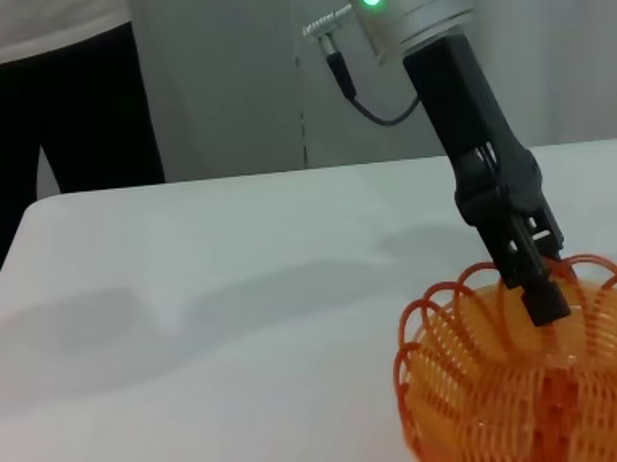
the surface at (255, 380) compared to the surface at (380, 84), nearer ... The surface at (255, 380)
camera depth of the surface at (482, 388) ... 46.2 cm
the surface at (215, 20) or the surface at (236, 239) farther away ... The surface at (215, 20)
